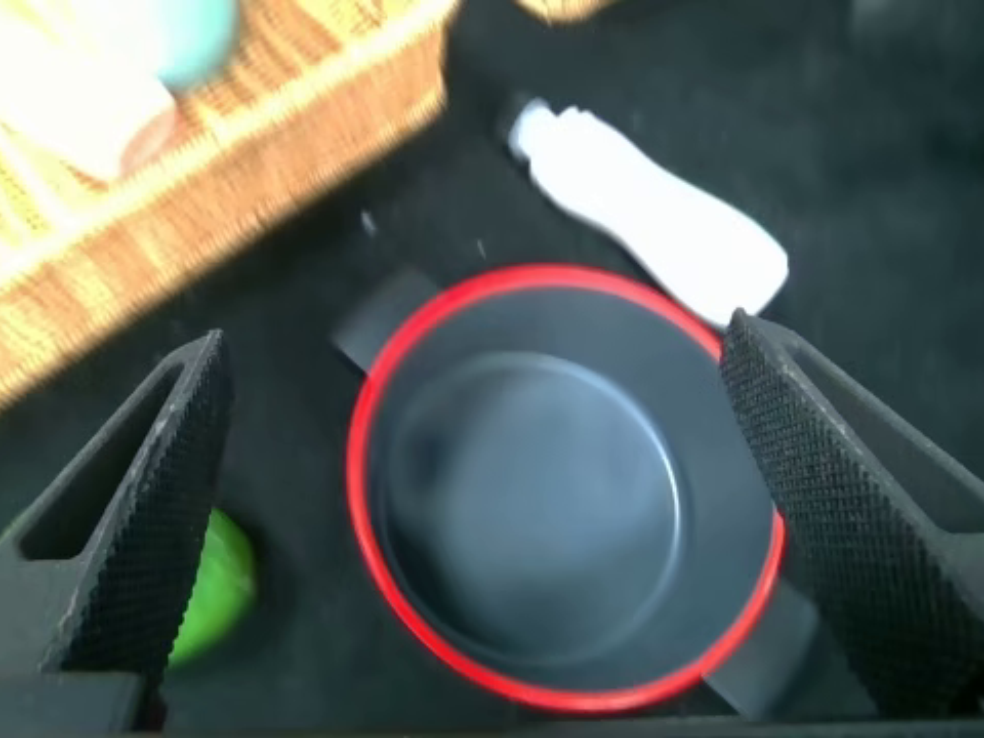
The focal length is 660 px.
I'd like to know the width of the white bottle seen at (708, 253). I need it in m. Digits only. 0.038
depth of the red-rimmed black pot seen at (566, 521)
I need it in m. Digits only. 0.279
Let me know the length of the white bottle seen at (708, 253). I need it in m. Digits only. 0.143
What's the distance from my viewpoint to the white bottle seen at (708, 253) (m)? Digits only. 0.293
